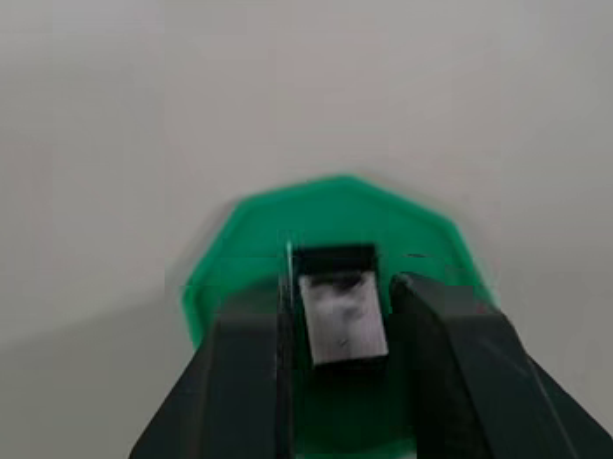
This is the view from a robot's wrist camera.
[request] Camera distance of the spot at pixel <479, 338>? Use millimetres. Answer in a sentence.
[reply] In this image, the depth of the spot at pixel <479, 338> is roughly 74 mm.
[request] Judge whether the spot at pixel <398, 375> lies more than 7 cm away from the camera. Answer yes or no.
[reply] yes
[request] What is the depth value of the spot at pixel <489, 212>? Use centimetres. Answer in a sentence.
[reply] The camera sees the spot at pixel <489, 212> at a depth of 13 cm.
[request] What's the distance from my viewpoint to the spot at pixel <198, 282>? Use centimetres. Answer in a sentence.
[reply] The spot at pixel <198, 282> is at a depth of 11 cm.
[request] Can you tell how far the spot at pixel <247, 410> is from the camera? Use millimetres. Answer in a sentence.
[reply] The camera is separated from the spot at pixel <247, 410> by 65 mm.
